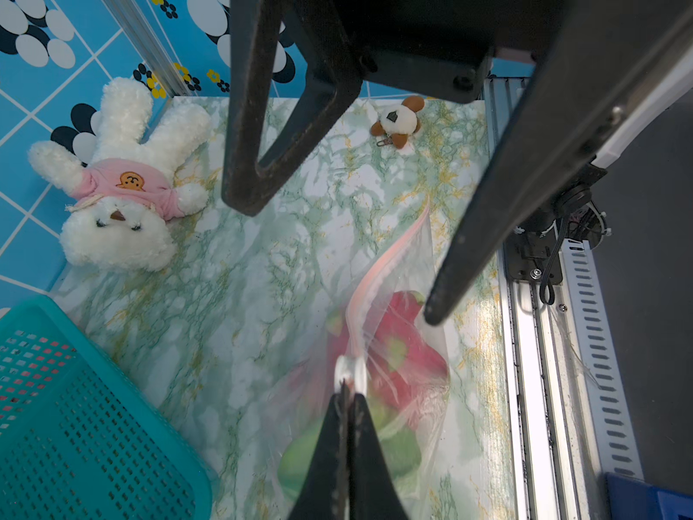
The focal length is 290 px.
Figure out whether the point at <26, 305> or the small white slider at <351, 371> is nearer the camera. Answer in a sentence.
The small white slider at <351, 371> sits closer.
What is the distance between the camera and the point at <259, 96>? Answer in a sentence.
That's 8.7 cm.
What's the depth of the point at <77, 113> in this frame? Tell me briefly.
Somewhere near 50.8 cm.
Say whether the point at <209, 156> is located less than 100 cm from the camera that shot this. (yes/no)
Yes.
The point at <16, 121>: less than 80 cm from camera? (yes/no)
Yes.
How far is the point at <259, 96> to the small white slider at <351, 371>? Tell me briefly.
9.0 cm or so.
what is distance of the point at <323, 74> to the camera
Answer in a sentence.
Its depth is about 11.4 cm.
